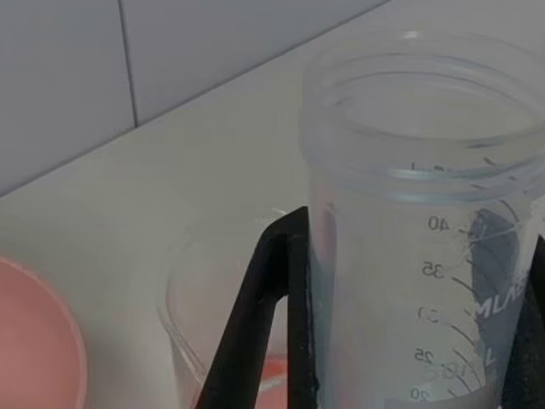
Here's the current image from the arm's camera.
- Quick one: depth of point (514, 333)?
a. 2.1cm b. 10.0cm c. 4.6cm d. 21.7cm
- b.
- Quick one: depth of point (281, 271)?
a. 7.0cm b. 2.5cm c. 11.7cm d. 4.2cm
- c.
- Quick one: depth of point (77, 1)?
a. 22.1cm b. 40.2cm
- b.
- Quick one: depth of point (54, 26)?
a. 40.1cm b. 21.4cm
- a.
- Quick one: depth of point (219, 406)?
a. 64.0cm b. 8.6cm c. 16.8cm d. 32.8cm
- b.
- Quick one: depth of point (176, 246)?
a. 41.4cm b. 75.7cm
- a.
